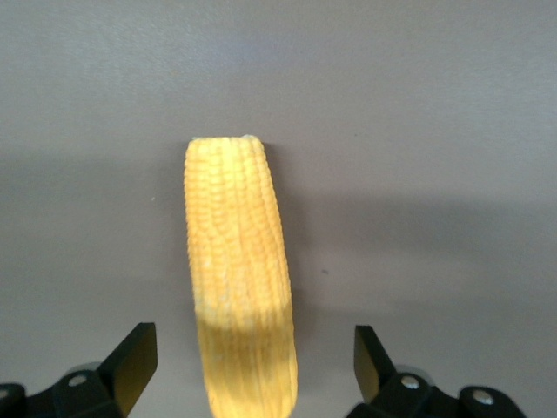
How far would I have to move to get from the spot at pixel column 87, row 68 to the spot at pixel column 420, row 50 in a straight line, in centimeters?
17.3 cm
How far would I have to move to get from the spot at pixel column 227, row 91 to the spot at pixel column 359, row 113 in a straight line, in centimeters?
7.0 cm
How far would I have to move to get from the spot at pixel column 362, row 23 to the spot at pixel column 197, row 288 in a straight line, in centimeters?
15.4 cm
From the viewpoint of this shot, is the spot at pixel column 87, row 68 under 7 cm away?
no
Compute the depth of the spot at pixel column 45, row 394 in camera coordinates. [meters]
0.104 m
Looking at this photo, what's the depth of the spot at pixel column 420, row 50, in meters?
0.168 m
